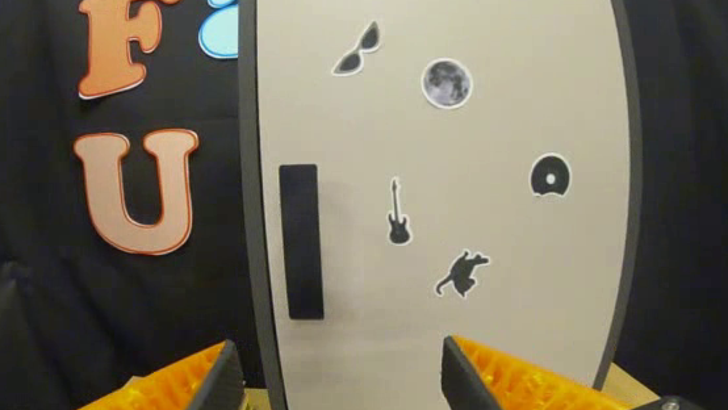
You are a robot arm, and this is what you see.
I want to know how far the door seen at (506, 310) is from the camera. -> 37.4 centimetres
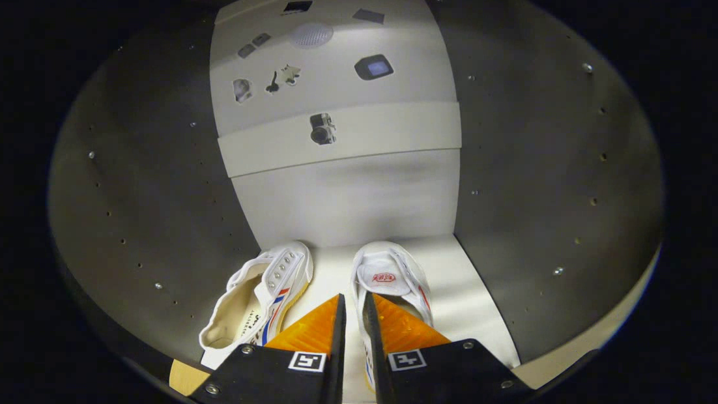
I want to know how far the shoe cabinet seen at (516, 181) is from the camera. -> 14.7 centimetres
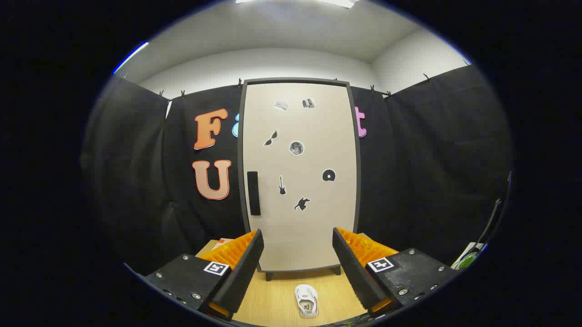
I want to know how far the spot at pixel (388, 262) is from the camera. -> 6.1 centimetres
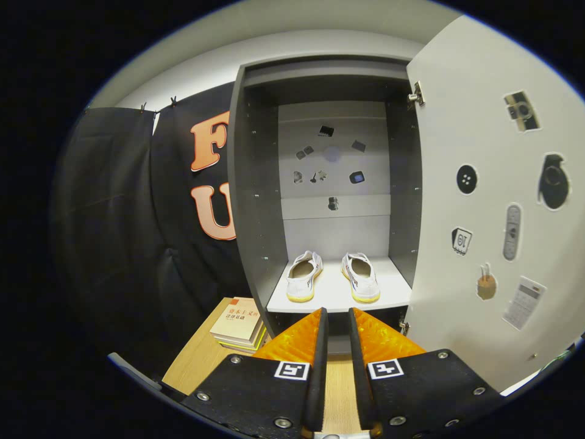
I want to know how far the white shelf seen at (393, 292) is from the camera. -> 38.7 centimetres
